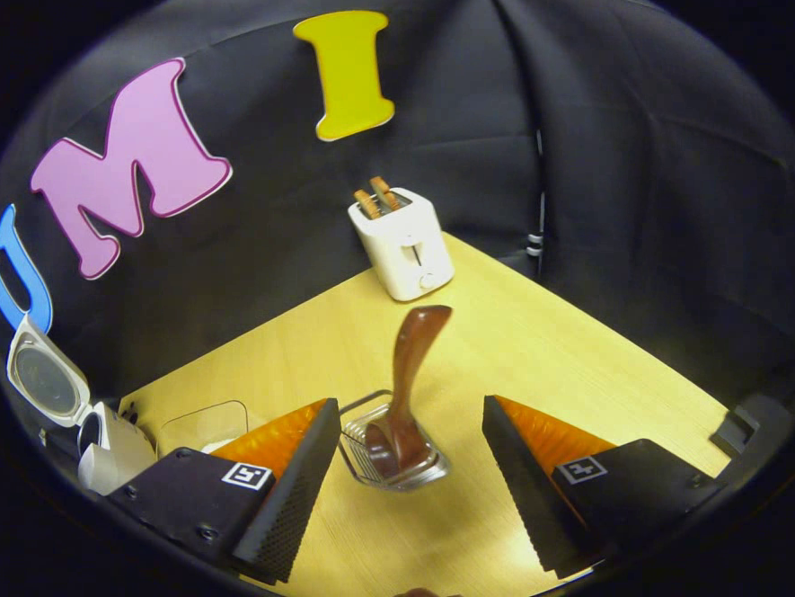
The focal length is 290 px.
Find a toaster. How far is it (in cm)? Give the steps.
Location: (403, 241)
Edges: (370, 257), (439, 225)
Apparent size = sqrt((439 - 370)**2 + (257 - 225)**2) = 76 px
Actual size ~ 12.3 cm
Distance = focal length * actual size / apparent size = 290 * 12.3 / 76 = 46.9 cm
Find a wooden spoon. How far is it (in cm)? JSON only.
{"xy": [406, 381], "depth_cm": 18.0}
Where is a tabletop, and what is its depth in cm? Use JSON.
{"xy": [542, 353], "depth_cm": 32.2}
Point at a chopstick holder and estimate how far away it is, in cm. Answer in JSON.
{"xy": [436, 470], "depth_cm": 19.1}
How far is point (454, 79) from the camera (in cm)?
42.5
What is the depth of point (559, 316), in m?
0.357
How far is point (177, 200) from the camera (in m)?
0.335
